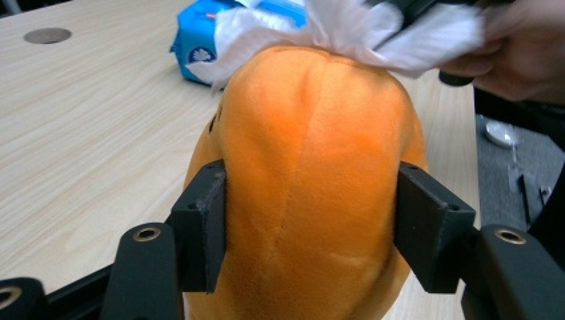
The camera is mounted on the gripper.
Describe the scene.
A soft orange object, apparently a plush, is between two black gripper fingers above a light wood-look table. A white tissue or wipe is at the top of it, with a blue package behind. On the right, a hand is near another dark object, and a dark grey floor is visible past the table edge.

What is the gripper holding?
A soft orange plush object.

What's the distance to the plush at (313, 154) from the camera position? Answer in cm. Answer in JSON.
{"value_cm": 7.8}

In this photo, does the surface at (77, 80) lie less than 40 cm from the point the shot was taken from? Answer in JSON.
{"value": true}

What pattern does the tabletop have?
It has a pale wood-grain pattern.

